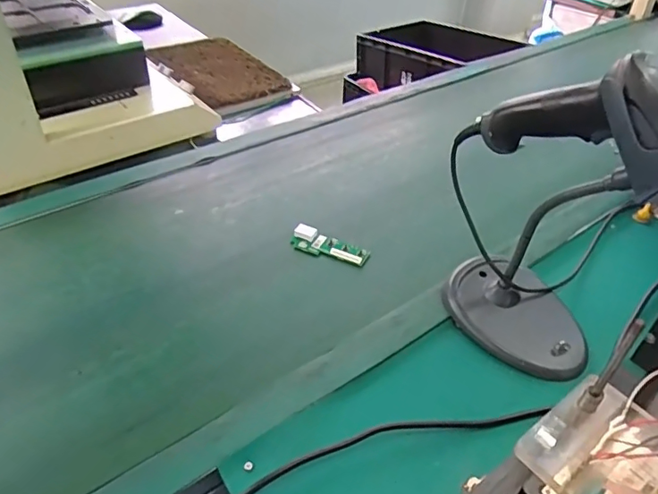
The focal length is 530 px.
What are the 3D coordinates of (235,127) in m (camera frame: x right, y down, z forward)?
(-0.183, -0.234, 1.035)

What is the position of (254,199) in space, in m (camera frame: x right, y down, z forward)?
(-0.106, -0.068, 0.751)

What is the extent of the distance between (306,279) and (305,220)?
10.2 centimetres

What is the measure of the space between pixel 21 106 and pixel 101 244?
27.1 cm

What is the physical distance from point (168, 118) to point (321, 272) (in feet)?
1.550

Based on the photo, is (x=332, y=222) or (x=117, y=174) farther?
(x=117, y=174)

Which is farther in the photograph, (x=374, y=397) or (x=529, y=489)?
(x=374, y=397)

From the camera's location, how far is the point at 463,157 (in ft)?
2.761

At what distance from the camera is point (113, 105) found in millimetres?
911

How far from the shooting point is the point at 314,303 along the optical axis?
61.4 cm

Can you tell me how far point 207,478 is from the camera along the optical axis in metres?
0.442

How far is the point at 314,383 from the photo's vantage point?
50.9cm

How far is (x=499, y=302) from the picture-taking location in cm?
58.7

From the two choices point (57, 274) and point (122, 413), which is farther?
point (57, 274)

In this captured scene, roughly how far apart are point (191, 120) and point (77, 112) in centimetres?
18.8

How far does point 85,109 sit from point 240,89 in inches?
11.98

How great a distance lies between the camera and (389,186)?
790mm

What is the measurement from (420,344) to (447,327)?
1.60 inches

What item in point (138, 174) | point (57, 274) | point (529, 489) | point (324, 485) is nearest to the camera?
point (529, 489)

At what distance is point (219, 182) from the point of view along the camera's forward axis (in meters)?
0.772

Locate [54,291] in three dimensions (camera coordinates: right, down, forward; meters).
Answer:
(-0.299, 0.048, 0.575)

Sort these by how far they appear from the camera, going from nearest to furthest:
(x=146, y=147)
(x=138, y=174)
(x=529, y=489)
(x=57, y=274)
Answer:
1. (x=529, y=489)
2. (x=57, y=274)
3. (x=138, y=174)
4. (x=146, y=147)

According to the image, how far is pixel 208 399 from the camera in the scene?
1.612ft
